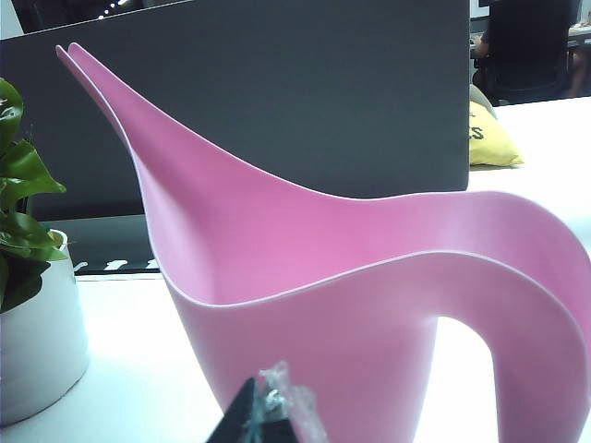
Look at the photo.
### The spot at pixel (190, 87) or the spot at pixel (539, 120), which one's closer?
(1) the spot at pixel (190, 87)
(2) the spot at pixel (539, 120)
1

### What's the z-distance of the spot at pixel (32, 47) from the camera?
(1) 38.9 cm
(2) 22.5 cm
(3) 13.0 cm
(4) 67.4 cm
4

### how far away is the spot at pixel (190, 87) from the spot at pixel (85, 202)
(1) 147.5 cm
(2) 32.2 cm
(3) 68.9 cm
2

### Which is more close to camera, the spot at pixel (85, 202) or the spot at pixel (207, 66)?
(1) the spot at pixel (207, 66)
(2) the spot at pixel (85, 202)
1

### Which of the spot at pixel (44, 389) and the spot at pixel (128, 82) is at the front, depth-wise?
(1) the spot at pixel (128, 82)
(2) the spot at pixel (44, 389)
2

